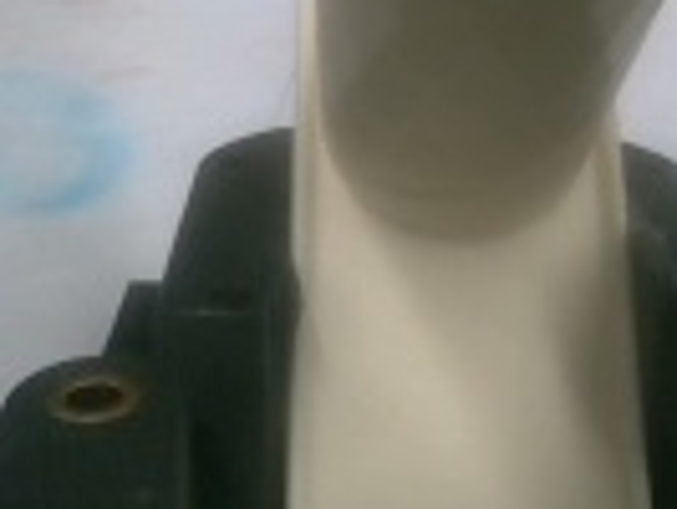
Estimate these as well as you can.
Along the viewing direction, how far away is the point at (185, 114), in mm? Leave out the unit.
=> 282
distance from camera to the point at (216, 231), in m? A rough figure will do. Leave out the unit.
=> 0.09
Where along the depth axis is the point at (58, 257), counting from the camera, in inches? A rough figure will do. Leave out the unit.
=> 10
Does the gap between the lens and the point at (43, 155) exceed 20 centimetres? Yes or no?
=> yes
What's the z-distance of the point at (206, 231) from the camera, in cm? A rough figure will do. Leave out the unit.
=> 9
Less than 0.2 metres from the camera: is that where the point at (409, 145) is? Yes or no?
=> yes
